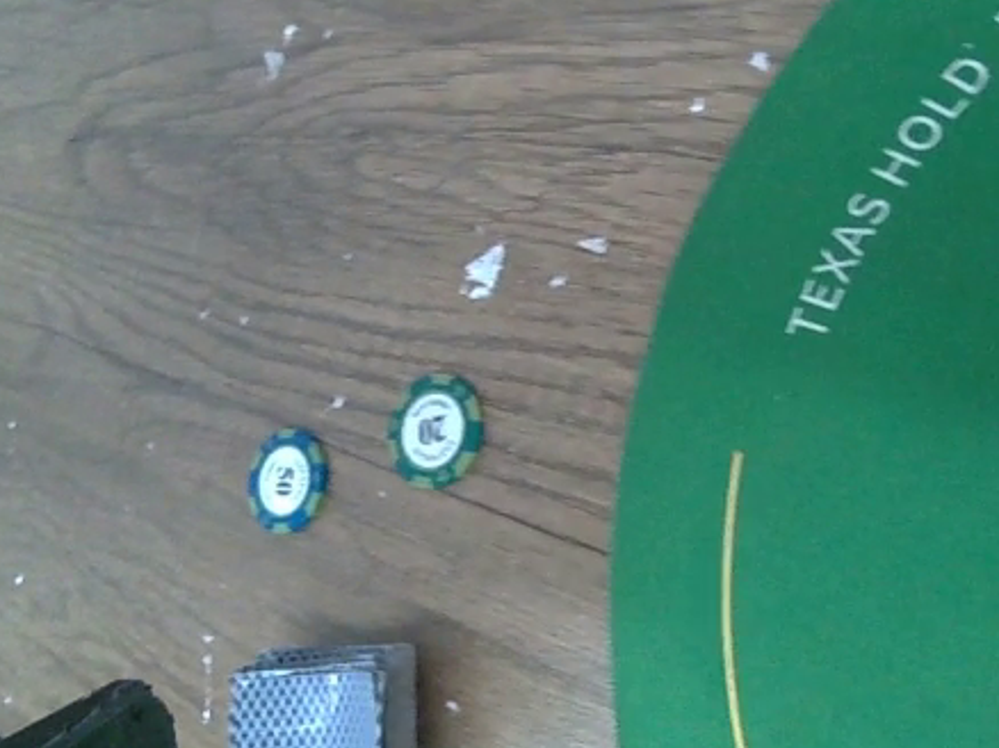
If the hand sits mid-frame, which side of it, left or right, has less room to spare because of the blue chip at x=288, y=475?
Left
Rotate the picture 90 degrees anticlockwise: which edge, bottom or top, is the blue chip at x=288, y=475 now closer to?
Bottom
